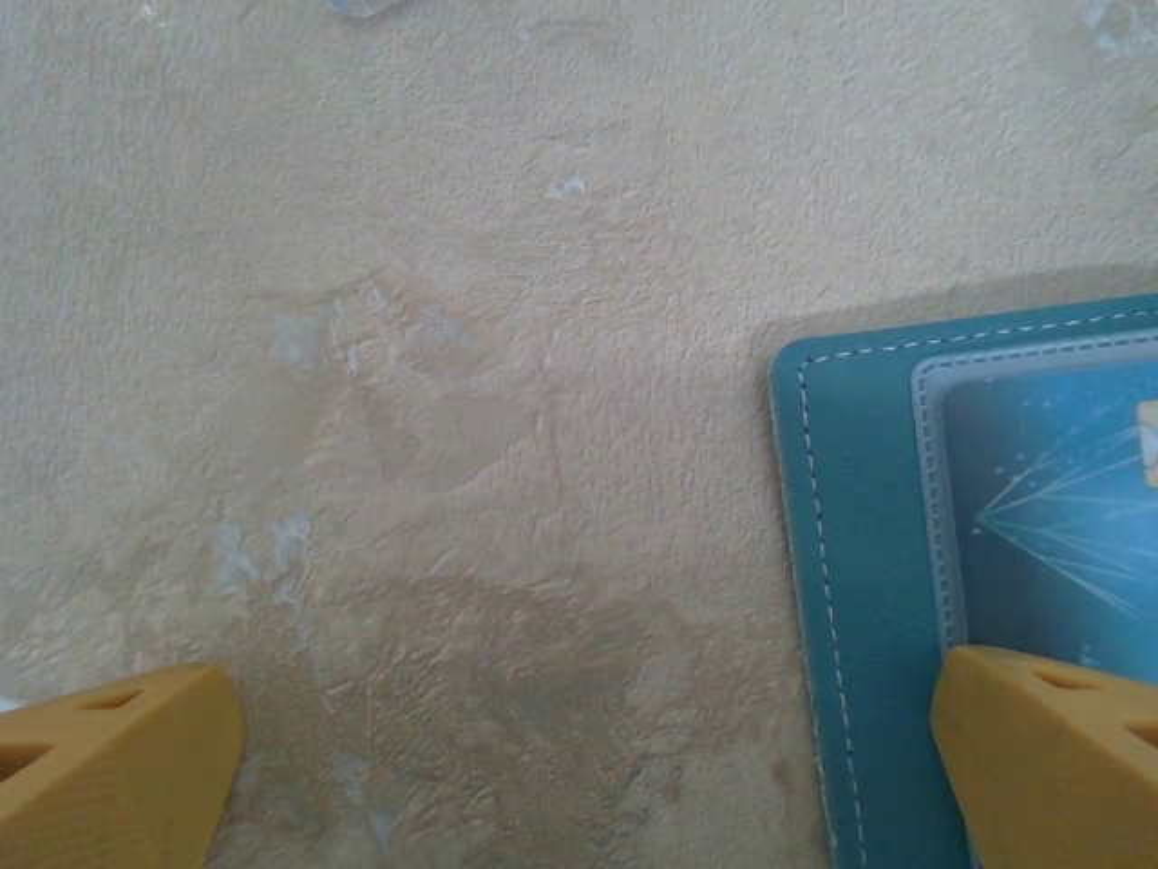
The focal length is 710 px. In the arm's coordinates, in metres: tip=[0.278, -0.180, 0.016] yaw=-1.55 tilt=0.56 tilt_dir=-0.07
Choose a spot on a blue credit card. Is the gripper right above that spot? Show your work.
Blue credit card: at (1059, 489)
Spot straight below the gripper: (576, 680)
Gap right in the picture: about 0.062 m
Gap up in the picture: about 0.026 m
Picture right, in the arm's axes = (cos(yaw), sin(yaw)) = (cos(-1.55), sin(-1.55)) = (0.021, -1.000)
Picture up, in the arm's axes = (-sin(yaw), cos(yaw)) = (1.000, 0.021)
Move = gap right * picture right + gap up * picture up = 0.062 * (0.021, -1.000) + 0.026 * (1.000, 0.021) = (0.027, -0.061) m
Goal = tip + move = (0.278, -0.180) + (0.027, -0.061) = (0.305, -0.241) m
Distance to move = sqrt(0.027^2 + (-0.061)^2) = 0.067 m
Lined up (within 0.02 m)? 0.067 >= 0.02, so no
